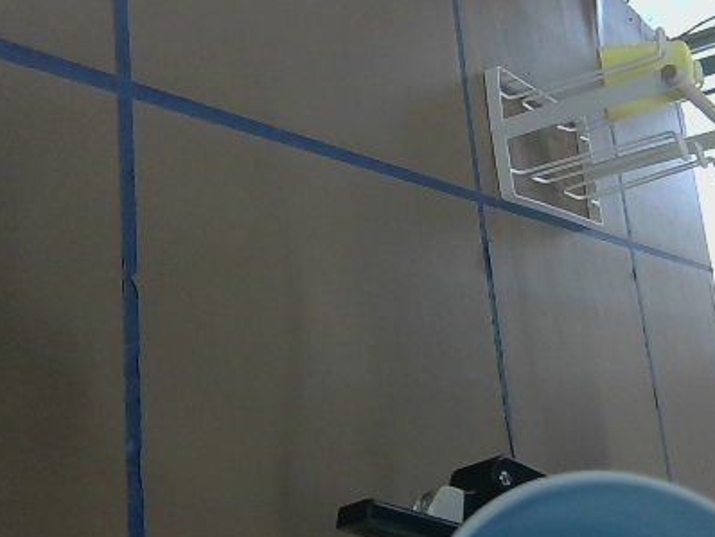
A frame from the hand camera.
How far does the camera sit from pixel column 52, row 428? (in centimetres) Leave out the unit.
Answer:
36.9
